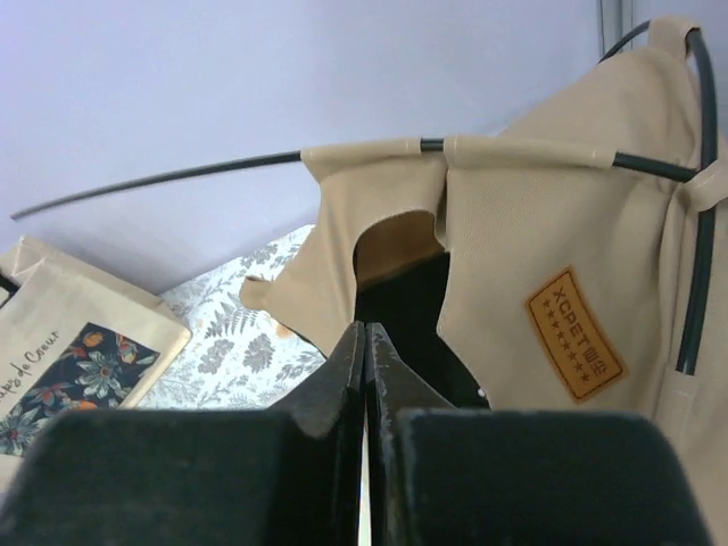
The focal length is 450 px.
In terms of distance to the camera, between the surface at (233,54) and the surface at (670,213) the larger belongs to the surface at (233,54).
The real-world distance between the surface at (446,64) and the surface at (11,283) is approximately 700 millimetres.
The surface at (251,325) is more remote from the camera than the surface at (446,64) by 137 millimetres.
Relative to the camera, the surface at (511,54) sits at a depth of 573 millimetres.
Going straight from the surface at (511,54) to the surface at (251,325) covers 538 millimetres.
